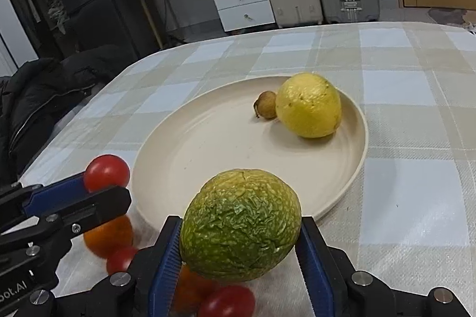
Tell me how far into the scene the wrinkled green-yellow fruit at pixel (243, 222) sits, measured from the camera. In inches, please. ~4.0 in.
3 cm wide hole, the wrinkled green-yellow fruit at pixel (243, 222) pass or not Nope.
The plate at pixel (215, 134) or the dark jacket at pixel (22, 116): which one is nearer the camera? The plate.
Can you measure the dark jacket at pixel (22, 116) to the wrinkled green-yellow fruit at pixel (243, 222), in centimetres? ~86.0 cm.
